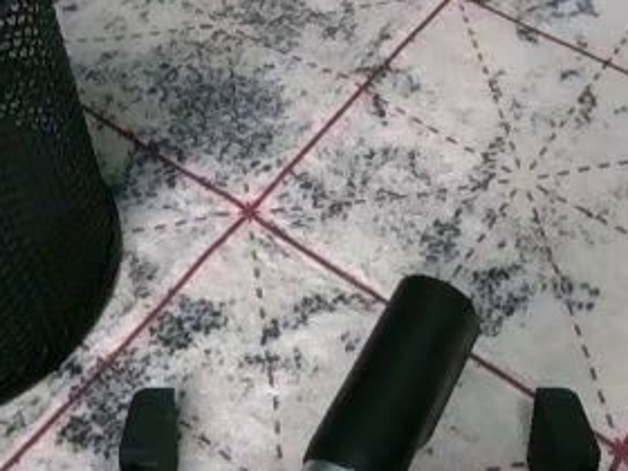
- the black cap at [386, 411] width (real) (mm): 19
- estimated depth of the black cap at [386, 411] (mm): 170
